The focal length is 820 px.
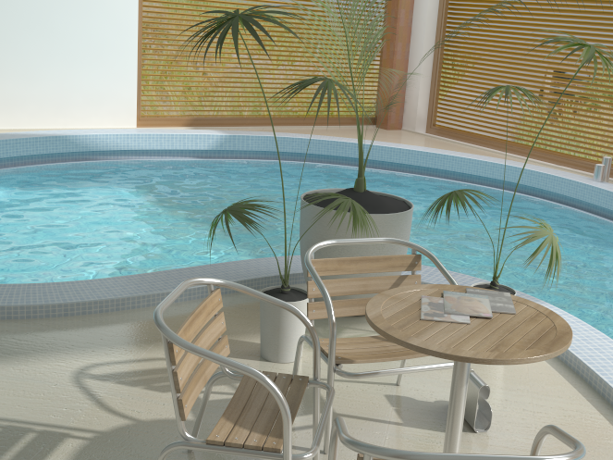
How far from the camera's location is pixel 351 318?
4707 millimetres

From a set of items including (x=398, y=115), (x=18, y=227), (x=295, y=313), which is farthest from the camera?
(x=398, y=115)

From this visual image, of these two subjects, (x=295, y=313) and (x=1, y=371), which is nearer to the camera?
(x=295, y=313)

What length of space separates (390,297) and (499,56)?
9701 millimetres

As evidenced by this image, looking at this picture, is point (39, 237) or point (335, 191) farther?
point (39, 237)

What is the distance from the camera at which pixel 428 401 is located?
373 centimetres

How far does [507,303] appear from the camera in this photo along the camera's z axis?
291cm

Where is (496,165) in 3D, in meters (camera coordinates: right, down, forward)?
(2.37, -0.81, 10.12)

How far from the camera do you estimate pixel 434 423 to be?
353 centimetres

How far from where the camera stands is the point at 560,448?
133 inches

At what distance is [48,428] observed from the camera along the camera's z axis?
3.33 m

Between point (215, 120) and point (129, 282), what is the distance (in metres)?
7.25

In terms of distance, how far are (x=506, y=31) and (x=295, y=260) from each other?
7518 millimetres

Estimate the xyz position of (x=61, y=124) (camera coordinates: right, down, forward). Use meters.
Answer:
(-3.05, -1.32, 10.51)

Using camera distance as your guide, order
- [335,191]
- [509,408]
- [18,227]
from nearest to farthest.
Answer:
[509,408] → [335,191] → [18,227]

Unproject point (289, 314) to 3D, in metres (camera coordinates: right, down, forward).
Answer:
(-0.08, 0.41, 3.98)

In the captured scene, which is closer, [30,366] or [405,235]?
[30,366]

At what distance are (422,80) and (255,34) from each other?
9.57 metres

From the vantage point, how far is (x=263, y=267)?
5293mm

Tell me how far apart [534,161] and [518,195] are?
3.83ft

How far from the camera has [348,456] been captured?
323cm

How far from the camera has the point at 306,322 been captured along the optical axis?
3020mm

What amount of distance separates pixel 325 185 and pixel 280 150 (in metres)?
1.51
